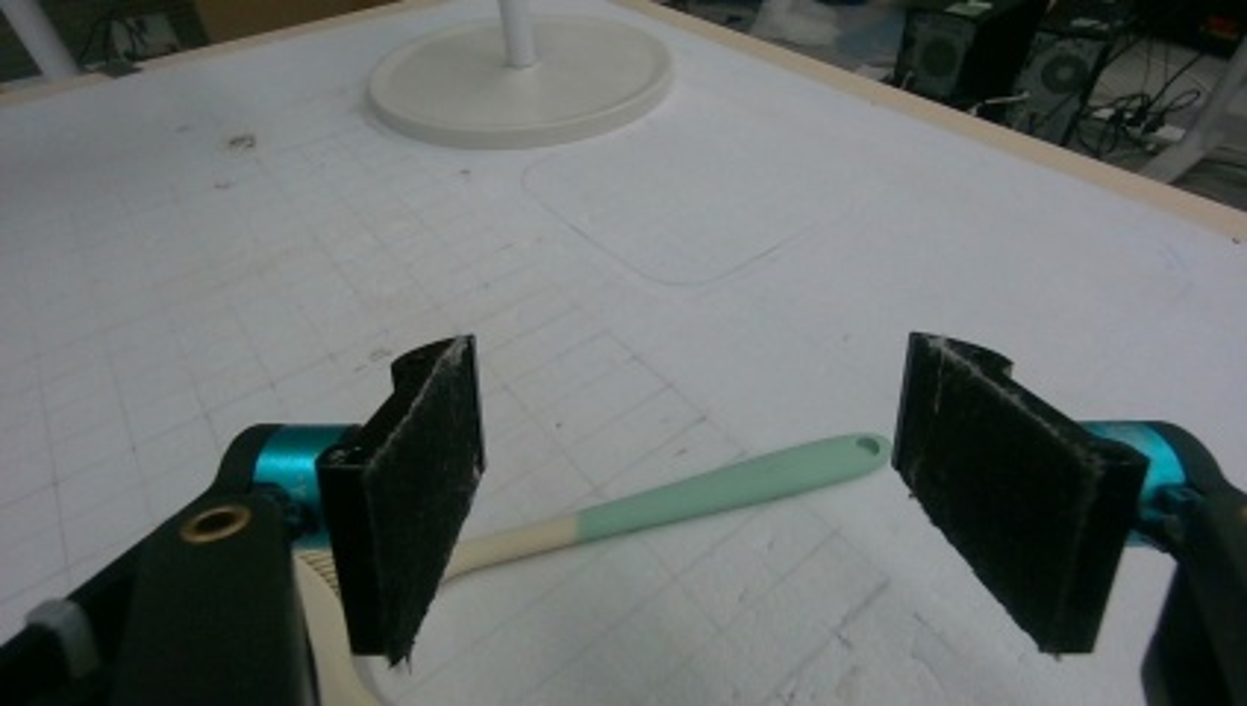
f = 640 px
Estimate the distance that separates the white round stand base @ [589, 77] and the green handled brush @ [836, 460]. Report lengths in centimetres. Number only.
31.8
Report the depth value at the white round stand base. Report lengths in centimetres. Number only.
42.1
